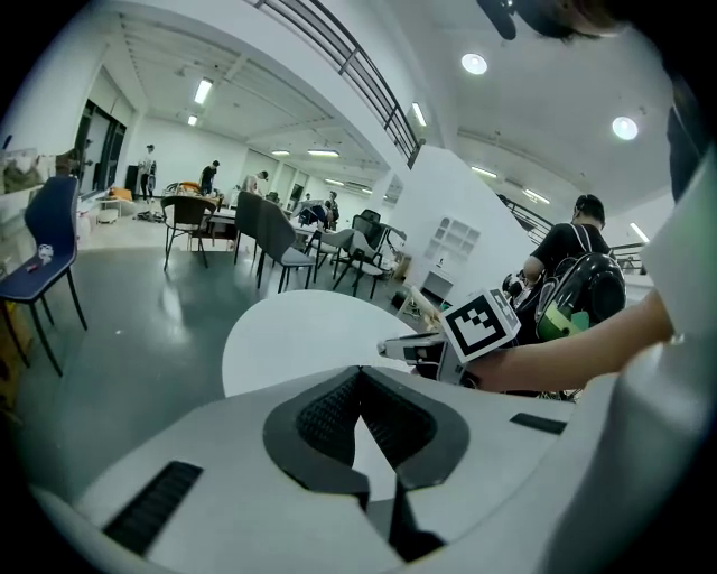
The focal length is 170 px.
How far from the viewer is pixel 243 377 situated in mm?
207

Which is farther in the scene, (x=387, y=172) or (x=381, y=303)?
(x=387, y=172)

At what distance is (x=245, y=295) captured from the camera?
1385 millimetres

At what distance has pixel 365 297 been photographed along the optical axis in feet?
8.135

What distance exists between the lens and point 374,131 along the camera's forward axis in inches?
104.41

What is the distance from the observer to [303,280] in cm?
215.3

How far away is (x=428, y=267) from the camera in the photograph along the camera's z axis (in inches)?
155.49

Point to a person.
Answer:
[555,259]

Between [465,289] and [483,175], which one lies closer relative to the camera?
[465,289]

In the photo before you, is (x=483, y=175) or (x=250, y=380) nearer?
(x=250, y=380)

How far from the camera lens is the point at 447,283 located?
159.60 inches

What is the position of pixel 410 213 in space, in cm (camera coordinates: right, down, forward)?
(139.9, -191.4, 439.1)

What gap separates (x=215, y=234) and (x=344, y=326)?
8.404 ft

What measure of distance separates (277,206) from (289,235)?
0.725ft

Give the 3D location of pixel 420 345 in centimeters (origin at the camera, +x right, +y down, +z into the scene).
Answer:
(8.7, 9.0, 22.7)

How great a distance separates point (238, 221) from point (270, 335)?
1.742 meters

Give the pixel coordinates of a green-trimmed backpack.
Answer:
(584, 299)

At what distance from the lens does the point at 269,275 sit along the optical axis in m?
1.897

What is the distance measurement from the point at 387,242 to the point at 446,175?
2734 millimetres
